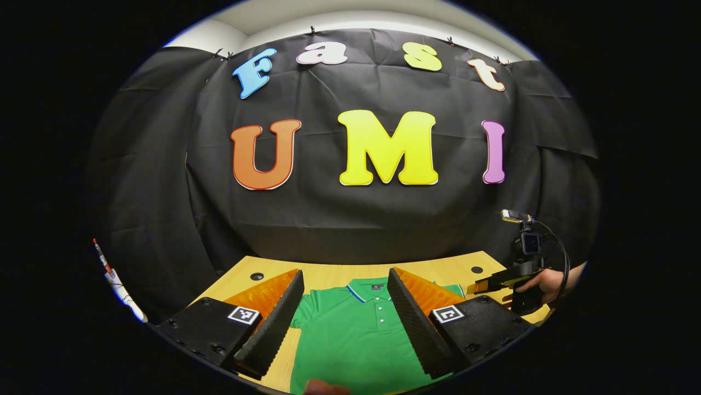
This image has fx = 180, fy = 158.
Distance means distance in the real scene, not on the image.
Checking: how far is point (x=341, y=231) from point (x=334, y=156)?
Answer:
approximately 29.5 centimeters
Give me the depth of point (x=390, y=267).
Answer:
approximately 61.0 centimeters
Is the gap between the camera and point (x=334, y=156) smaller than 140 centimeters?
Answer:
yes
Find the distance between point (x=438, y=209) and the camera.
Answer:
approximately 56.2 centimeters
